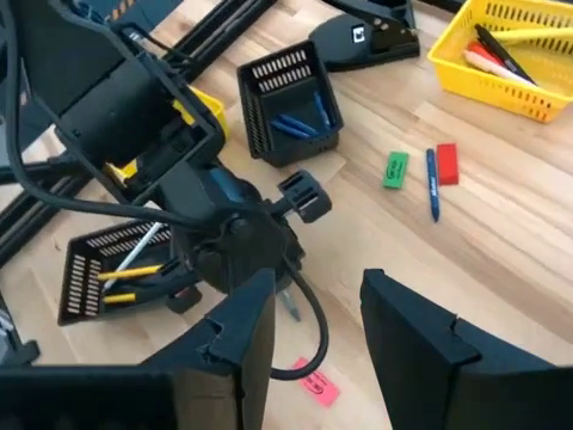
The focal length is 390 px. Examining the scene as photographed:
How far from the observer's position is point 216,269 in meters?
0.244

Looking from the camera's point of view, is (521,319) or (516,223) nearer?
(521,319)

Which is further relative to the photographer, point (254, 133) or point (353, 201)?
point (254, 133)

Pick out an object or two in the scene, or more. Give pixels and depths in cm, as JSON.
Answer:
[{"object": "black bin", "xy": [291, 100], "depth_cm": 53.7}]

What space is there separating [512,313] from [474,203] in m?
0.116

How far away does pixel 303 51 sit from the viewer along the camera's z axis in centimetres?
51.7

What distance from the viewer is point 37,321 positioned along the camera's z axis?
1.725 ft

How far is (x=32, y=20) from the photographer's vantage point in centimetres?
22.5

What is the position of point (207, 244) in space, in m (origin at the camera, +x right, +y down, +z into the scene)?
(-0.048, 0.018, 0.233)

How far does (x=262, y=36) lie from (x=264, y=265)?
1.580 feet

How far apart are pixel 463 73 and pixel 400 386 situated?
420mm

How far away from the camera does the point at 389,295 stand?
0.285ft

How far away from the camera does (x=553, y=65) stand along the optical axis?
1.421 ft

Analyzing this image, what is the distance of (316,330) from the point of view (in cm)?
40.2

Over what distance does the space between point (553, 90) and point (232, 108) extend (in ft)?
1.326

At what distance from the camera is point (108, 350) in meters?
0.472

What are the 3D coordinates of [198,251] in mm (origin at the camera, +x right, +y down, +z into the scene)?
(-53, 22, 232)

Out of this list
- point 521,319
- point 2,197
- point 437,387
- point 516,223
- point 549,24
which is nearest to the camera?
point 437,387
